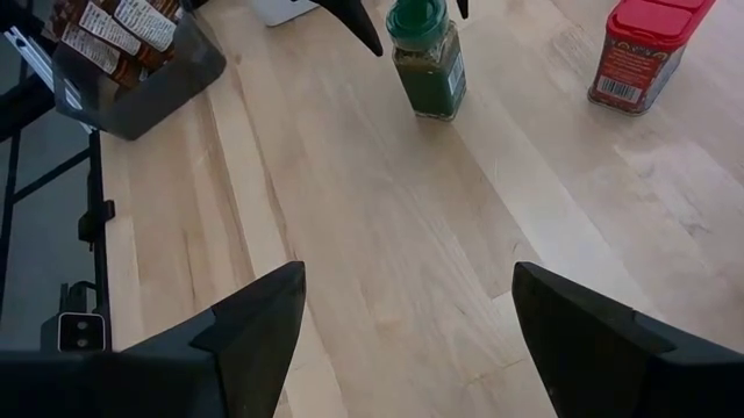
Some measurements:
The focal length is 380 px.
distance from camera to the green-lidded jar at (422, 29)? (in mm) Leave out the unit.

263

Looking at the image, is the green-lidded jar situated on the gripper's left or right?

right

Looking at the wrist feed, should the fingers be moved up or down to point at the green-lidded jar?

up

